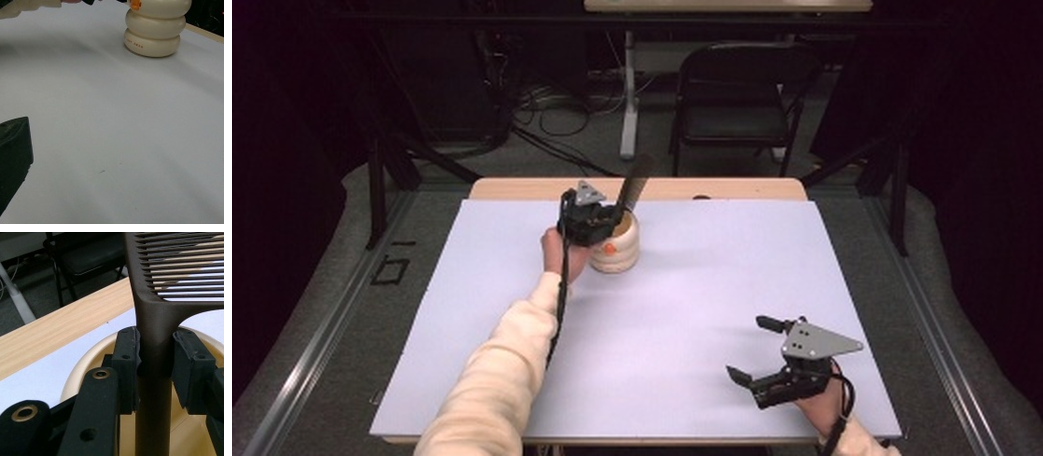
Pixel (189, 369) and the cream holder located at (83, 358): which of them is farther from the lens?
the cream holder located at (83, 358)
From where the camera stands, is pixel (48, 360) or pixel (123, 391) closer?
pixel (123, 391)
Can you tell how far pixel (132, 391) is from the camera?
roughly 81mm
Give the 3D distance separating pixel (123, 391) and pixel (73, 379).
roughly 34mm
